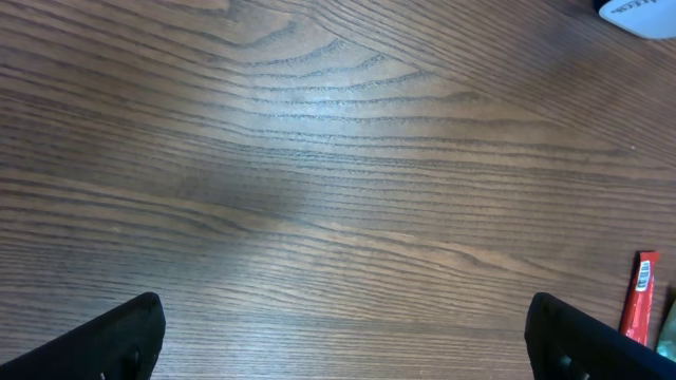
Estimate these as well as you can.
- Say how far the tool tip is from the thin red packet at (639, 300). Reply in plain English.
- The Euclidean distance from the gripper fingertips to the thin red packet at (639, 300) is 44.1 cm.
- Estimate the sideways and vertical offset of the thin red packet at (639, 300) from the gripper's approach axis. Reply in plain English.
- The sideways and vertical offset from the gripper's axis to the thin red packet at (639, 300) is 33.0 cm right and 20.1 cm down.
